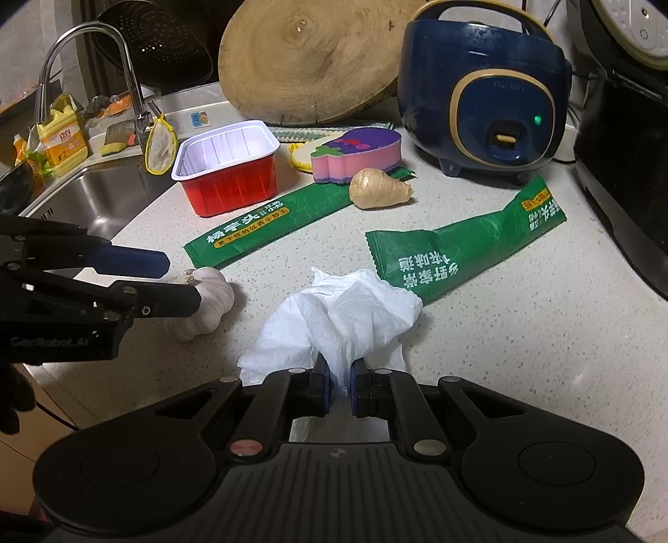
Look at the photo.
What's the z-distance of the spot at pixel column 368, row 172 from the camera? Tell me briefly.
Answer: Maybe 0.268 m.
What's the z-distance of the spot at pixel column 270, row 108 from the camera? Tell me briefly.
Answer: Maybe 0.470 m.
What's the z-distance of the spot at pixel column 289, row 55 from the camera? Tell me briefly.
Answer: Maybe 0.411 m.
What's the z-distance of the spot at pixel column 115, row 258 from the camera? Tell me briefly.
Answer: Maybe 0.150 m.
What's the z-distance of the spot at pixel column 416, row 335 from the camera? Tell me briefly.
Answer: Maybe 0.183 m.
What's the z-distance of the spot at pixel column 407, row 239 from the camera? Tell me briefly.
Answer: Maybe 0.194 m.
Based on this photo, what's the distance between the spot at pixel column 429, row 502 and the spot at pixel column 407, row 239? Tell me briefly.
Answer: I'd say 0.169 m.
